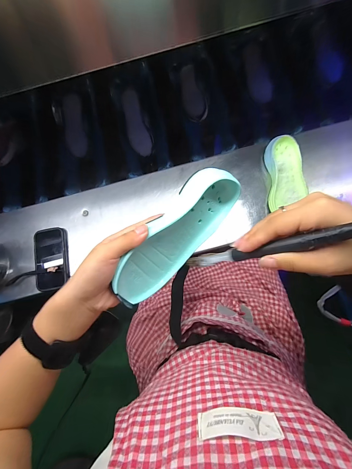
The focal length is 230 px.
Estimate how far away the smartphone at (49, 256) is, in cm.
58.3
